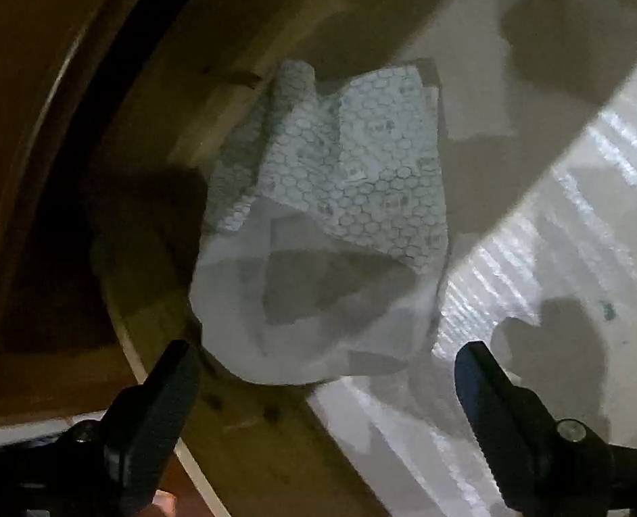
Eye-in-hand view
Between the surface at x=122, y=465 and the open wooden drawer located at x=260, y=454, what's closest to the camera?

The surface at x=122, y=465.

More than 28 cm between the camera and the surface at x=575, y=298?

No.

